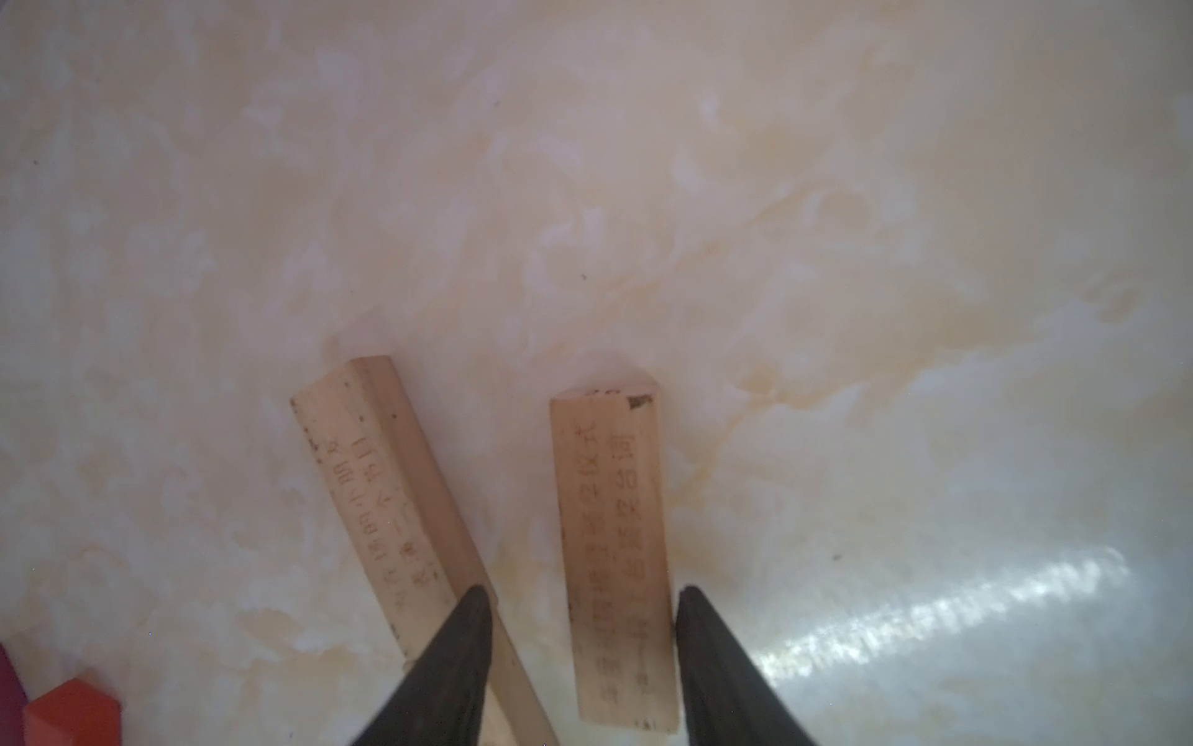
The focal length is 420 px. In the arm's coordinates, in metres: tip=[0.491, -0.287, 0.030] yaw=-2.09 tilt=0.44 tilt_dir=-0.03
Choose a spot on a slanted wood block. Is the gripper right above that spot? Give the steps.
Slanted wood block: pixel (612, 561)
Spot straight below the gripper: (584, 606)
Offset right in the picture: about 0.006 m
Offset up in the picture: about 0.013 m
Picture right, in the arm's axes = (cos(yaw), sin(yaw)) = (cos(-2.09), sin(-2.09)) = (-0.496, -0.868)
Picture up, in the arm's axes = (-sin(yaw), cos(yaw)) = (0.868, -0.496)
Move = offset right * picture right + offset up * picture up = 0.006 * (-0.496, -0.868) + 0.013 * (0.868, -0.496) = (0.008, -0.012) m
Target = tip + move = (0.491, -0.287) + (0.008, -0.012) = (0.499, -0.299) m
Length of the move = sqrt(0.008^2 + (-0.012)^2) = 0.014 m
Lined up (within 0.02 m)? 0.014 < 0.02, so yes
